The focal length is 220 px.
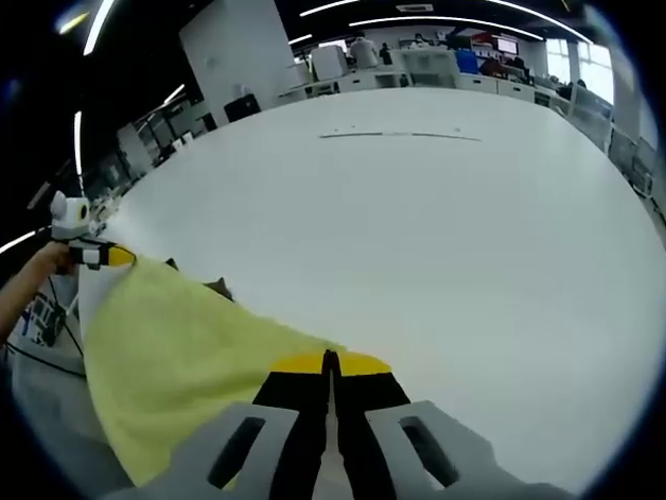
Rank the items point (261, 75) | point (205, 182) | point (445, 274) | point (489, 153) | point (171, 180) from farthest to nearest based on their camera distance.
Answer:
point (261, 75), point (171, 180), point (205, 182), point (489, 153), point (445, 274)

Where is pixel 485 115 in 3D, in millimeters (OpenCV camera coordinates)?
(350, -310, 357)

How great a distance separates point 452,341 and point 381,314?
48 millimetres

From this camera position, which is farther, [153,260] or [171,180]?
[171,180]

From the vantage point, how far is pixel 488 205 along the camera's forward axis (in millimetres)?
174

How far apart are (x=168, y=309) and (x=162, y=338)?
34mm

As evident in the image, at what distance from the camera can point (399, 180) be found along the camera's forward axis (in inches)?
9.08

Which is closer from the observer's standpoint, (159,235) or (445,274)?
(445,274)

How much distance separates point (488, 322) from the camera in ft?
0.36

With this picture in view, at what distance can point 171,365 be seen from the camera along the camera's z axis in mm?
135

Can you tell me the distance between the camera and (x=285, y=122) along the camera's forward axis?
1.944 feet

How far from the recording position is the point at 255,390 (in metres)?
0.11

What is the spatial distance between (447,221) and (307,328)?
0.14 metres

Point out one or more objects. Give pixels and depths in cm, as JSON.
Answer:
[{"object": "table", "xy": [473, 241], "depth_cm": 15.3}, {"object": "yellow garment", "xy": [176, 337], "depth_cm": 15.5}]

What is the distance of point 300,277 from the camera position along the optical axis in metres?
0.17

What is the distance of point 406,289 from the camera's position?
143 mm

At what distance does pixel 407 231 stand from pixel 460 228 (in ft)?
0.15

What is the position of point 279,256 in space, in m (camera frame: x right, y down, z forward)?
(-0.047, 0.006, 0.195)
